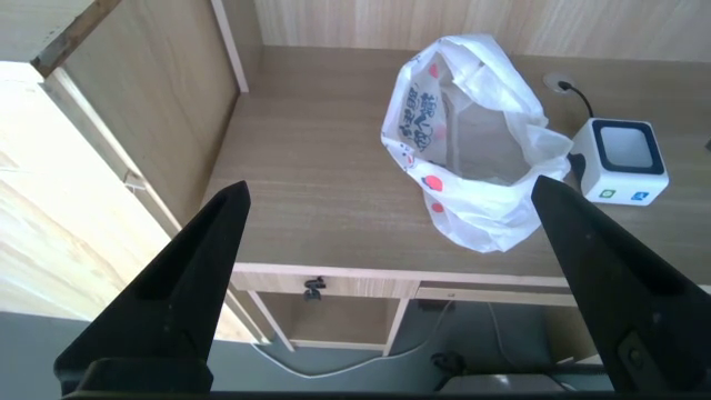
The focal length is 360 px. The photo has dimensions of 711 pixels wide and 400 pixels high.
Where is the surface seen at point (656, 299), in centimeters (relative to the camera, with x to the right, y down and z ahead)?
(6.4, 1.9, 7.7)

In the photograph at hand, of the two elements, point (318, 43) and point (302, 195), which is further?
point (318, 43)

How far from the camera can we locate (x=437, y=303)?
3.854ft

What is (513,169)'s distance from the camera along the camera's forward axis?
559 millimetres

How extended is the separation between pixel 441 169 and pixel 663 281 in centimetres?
37.5

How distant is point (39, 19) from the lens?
12.47 inches

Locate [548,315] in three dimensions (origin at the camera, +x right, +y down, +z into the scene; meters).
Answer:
(0.598, 0.328, 1.130)

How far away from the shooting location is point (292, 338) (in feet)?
3.29

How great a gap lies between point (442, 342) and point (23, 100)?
3.569ft

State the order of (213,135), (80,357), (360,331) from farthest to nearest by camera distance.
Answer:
1. (360,331)
2. (213,135)
3. (80,357)

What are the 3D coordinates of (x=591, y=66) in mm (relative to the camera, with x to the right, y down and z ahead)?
(465, -279, 714)

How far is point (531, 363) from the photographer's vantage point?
3.549 ft

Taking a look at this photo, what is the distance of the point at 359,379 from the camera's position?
3.458 feet

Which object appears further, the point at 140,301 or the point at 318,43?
the point at 318,43

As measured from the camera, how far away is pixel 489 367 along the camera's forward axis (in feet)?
3.53

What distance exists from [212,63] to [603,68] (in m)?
0.72

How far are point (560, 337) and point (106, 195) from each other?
1147 mm

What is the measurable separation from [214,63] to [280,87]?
5.06 inches

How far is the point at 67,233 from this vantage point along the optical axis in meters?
0.54

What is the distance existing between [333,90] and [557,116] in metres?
0.39

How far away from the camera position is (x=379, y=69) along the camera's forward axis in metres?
0.70

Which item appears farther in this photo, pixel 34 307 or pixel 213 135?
pixel 34 307

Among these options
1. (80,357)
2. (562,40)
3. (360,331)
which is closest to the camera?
(80,357)
